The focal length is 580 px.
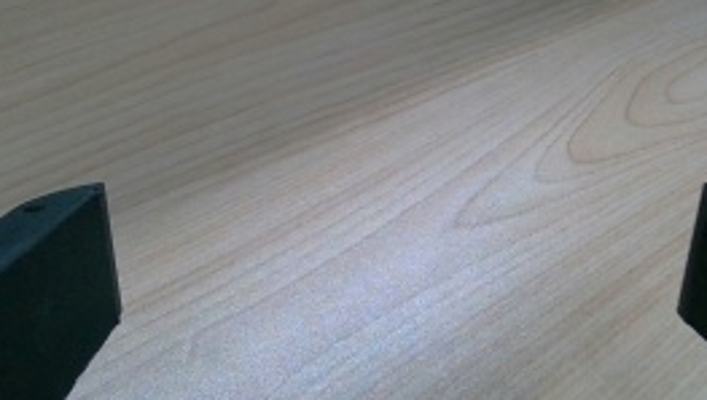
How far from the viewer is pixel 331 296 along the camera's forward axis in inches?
5.94

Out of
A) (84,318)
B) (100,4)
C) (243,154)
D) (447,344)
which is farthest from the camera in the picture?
(100,4)

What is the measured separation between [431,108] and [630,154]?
67 millimetres

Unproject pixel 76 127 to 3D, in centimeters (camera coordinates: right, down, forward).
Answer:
(-9.1, -2.4, 18.8)

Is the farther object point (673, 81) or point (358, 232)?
point (673, 81)

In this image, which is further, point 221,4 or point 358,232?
point 221,4

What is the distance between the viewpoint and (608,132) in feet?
0.66

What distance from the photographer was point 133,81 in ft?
0.68

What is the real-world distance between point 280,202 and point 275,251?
18 mm

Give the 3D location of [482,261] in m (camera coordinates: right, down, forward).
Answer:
(0.035, 0.017, 0.161)

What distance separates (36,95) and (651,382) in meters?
0.20

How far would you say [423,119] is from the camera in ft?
0.66

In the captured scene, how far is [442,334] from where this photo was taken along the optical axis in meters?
0.14

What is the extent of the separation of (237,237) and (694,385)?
119 mm

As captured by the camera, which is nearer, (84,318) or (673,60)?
(84,318)

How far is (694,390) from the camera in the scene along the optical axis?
0.14 metres

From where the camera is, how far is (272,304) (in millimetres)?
148

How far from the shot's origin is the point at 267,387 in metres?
0.13

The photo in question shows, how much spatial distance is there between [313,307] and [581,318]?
68 mm

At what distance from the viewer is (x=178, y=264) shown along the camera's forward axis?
0.508ft

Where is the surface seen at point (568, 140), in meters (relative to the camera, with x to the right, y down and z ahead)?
(0.072, -0.020, 0.197)

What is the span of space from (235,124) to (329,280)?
0.07 metres

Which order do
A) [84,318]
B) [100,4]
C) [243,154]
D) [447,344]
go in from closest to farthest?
[84,318] < [447,344] < [243,154] < [100,4]
